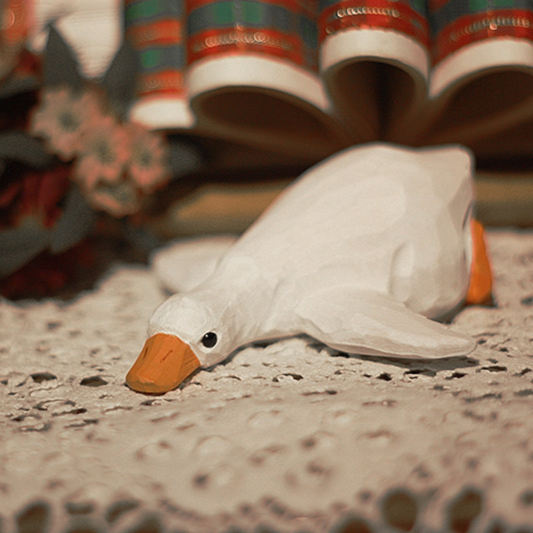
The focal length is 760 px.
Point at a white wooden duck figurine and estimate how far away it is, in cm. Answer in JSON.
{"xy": [334, 268], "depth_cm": 18.7}
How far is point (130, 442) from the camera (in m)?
0.150
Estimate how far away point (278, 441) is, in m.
0.148
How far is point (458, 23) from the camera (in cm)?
22.0
